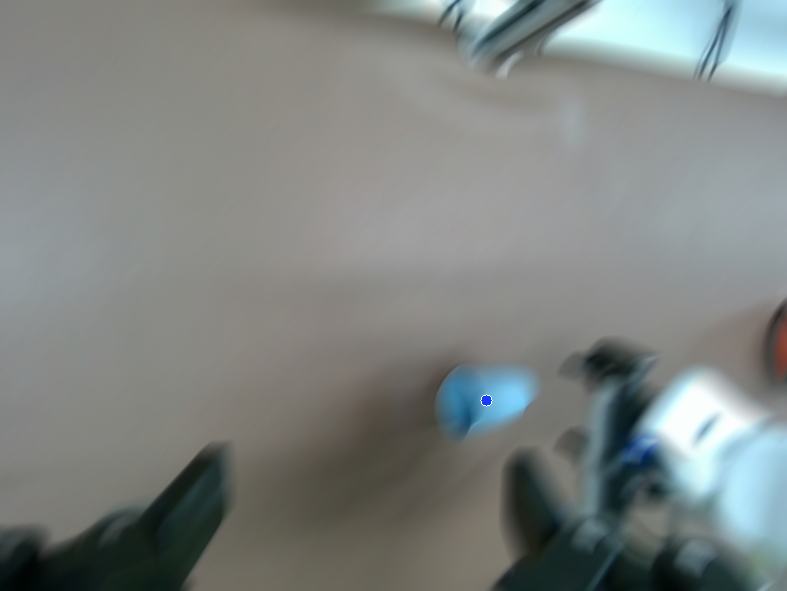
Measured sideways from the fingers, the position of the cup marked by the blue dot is 0.117m to the right.
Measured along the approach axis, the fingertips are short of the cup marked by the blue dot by 0.403m.
